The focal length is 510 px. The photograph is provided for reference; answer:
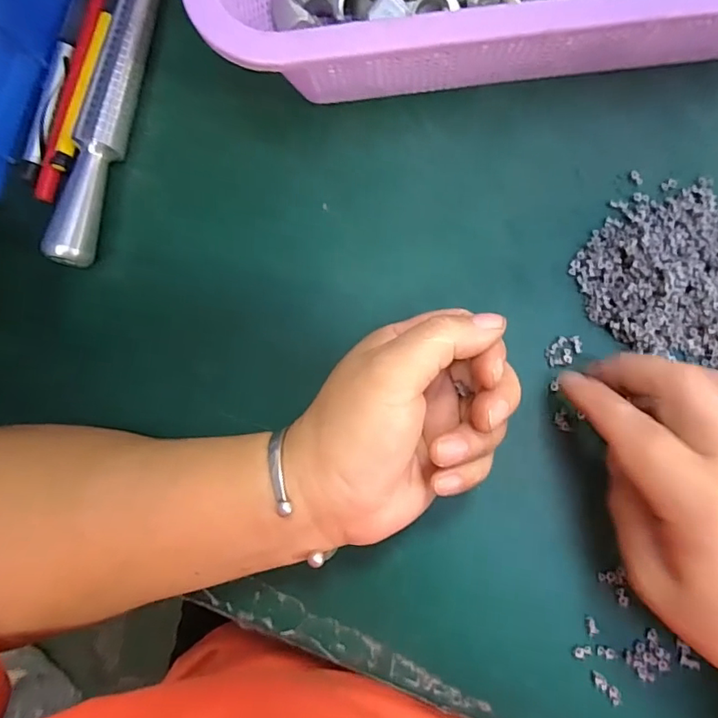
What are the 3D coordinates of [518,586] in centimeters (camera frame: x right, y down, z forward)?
(7.9, 11.0, 24.1)

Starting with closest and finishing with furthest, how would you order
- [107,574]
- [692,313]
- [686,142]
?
1. [107,574]
2. [692,313]
3. [686,142]

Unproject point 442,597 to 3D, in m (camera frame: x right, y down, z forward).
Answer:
(0.042, 0.115, 0.244)

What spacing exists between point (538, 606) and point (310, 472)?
0.137 metres

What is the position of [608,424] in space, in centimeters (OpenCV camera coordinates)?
(10.2, 2.7, 19.8)

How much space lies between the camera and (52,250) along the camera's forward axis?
0.265 metres

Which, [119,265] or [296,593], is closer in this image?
[296,593]

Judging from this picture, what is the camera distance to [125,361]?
0.281 m

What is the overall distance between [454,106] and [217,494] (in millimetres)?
226

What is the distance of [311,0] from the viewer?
25.9 centimetres

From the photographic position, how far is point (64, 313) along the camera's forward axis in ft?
0.918

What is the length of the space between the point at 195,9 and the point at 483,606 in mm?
285

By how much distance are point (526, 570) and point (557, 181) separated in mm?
199

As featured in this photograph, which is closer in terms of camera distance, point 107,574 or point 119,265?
point 107,574

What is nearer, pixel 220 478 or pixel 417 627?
pixel 220 478

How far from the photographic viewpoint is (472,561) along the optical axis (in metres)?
0.245

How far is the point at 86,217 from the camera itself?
271 mm

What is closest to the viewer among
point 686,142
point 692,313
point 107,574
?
point 107,574

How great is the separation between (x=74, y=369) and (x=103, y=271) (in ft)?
0.174

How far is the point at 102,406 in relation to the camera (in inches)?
10.95

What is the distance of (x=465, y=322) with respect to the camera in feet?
0.644

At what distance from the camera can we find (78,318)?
0.280m

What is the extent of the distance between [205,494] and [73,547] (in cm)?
4.9
